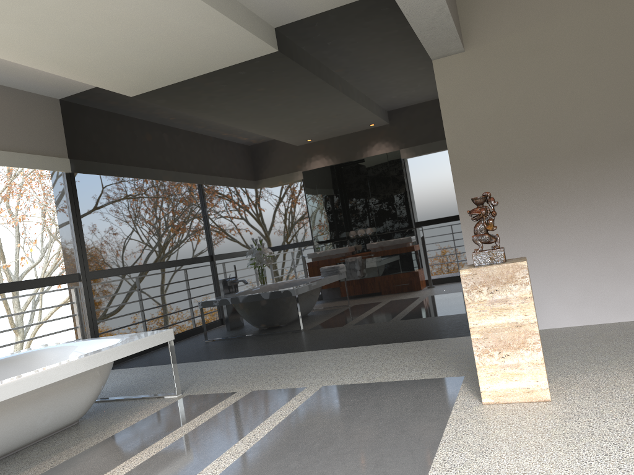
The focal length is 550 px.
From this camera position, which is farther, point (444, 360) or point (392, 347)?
point (392, 347)

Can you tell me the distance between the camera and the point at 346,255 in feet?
16.1

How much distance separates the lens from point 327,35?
490 cm

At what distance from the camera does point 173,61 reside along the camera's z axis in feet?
16.1

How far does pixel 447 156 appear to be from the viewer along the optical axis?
4.56 metres

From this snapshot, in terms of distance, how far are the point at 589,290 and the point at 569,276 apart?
174mm

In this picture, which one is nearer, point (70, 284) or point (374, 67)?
point (374, 67)

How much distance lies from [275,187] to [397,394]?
2498mm

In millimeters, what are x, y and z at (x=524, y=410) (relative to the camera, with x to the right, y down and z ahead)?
(990, 854, 2616)

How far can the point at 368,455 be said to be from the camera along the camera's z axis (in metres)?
2.39

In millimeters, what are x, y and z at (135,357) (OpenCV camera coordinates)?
(-1907, 1321, 5761)

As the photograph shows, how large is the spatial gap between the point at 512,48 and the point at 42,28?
3.53m

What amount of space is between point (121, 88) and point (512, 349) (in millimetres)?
4397

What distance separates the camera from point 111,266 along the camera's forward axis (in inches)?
230

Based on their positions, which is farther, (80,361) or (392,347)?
(392,347)

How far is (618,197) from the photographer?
13.5ft

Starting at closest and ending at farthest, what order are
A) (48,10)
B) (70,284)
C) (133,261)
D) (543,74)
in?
1. (48,10)
2. (543,74)
3. (133,261)
4. (70,284)

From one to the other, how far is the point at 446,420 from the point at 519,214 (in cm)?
224

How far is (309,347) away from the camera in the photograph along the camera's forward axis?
5.06m

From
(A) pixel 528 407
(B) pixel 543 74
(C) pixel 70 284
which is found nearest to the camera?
(A) pixel 528 407

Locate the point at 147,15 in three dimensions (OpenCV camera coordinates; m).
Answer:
(-1.22, -1.56, 3.96)

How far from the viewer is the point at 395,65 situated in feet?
15.4

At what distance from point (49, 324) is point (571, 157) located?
6.44 m
